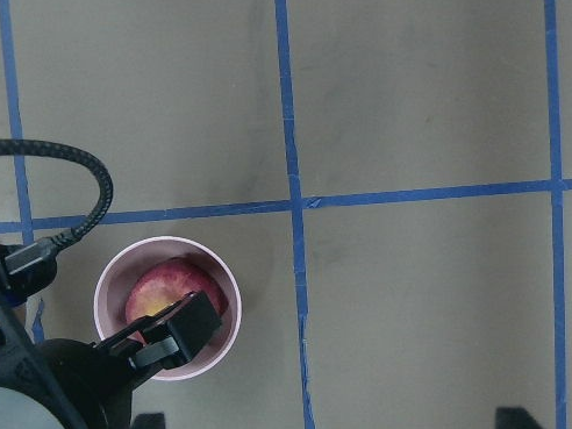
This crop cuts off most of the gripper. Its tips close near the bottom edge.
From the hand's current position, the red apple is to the left.
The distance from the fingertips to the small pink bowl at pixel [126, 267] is 33.6 centimetres.
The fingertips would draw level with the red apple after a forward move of 28.6 centimetres.
